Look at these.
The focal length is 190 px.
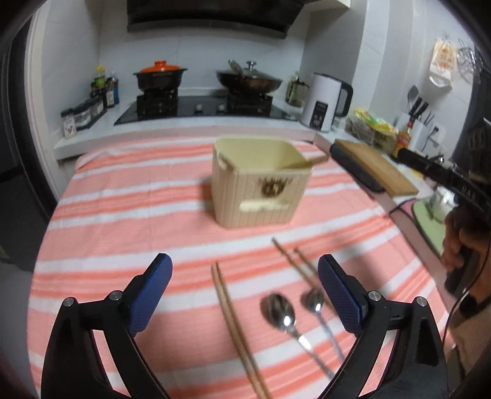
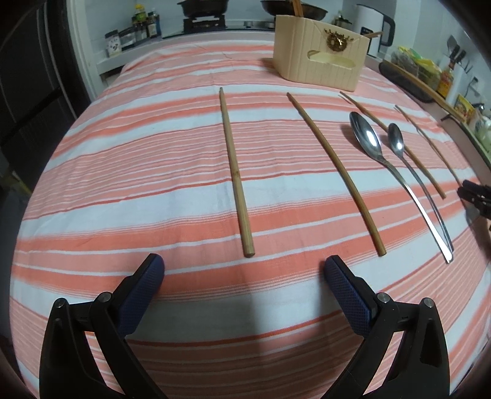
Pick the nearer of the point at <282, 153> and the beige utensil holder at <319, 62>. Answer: point at <282, 153>
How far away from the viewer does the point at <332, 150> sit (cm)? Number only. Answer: 16.2
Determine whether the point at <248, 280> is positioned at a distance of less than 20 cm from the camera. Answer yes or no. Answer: Yes
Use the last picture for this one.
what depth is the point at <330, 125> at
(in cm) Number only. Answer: 19.4
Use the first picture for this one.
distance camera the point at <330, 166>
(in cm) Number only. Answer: 57.5
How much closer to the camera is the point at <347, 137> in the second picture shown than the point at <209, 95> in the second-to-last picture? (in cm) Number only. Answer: 76.1
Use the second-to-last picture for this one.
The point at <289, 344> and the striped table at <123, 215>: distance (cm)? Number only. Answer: 36.4
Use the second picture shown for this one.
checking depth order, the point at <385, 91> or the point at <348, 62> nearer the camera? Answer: point at <348, 62>
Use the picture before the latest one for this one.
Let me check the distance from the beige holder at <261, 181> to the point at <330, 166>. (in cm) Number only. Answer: 40.4
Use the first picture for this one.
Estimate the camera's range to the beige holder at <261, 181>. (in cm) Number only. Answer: 27.8
